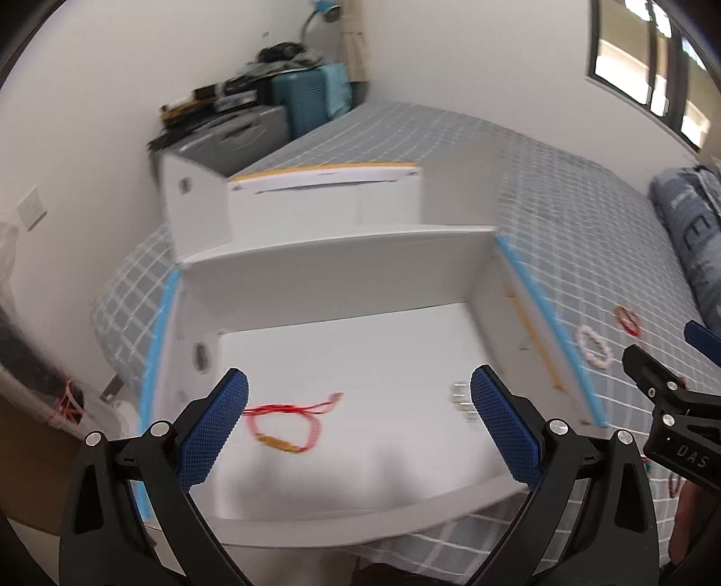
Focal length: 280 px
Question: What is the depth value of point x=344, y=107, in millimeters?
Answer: 1010 millimeters

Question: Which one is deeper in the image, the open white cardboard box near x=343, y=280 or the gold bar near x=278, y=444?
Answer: the open white cardboard box

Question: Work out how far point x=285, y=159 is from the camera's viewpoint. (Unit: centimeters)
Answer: 70.3 centimeters

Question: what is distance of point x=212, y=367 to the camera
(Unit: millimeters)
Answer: 276 millimeters

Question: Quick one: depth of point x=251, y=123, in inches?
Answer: 27.5 inches

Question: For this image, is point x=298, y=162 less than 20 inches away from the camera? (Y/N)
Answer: N

